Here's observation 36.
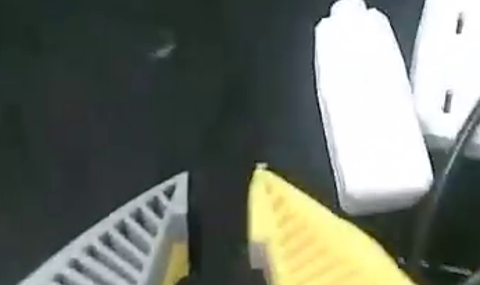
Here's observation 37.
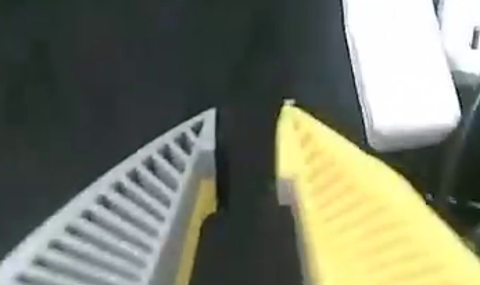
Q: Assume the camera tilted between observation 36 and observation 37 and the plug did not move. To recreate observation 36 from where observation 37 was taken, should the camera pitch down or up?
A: up
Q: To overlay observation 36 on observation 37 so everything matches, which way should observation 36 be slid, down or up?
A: up
